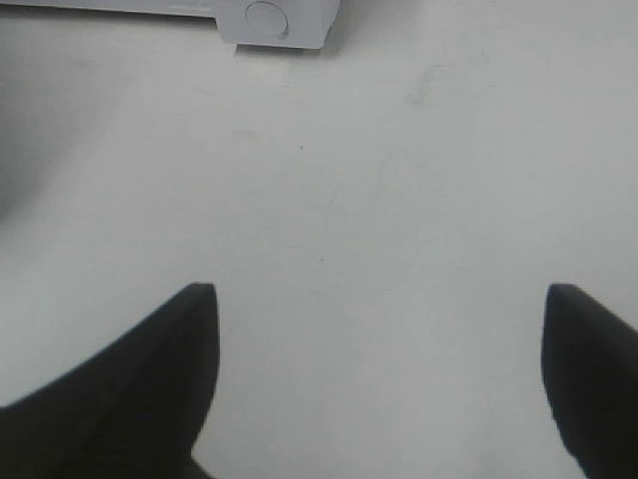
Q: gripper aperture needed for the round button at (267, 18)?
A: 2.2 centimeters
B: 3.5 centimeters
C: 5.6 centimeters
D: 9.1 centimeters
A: B: 3.5 centimeters
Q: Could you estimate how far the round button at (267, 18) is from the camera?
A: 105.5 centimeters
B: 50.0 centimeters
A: B: 50.0 centimeters
